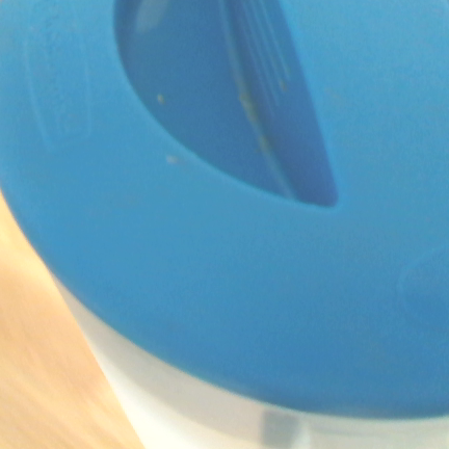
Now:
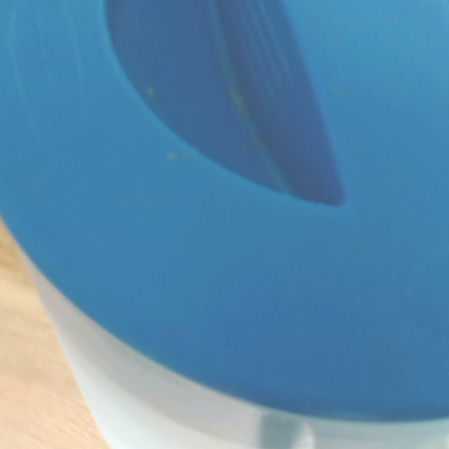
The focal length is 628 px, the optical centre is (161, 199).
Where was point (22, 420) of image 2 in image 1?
out of view
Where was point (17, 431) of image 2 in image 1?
out of view
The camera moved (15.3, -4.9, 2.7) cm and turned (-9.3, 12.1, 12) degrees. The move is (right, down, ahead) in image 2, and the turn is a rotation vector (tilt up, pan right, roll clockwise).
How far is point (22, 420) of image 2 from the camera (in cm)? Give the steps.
In image 1: out of view, so can't triangulate
Depth by eye ≈ 37.4 cm
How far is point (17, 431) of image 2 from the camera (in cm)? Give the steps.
In image 1: out of view, so can't triangulate
Depth by eye ≈ 37.2 cm
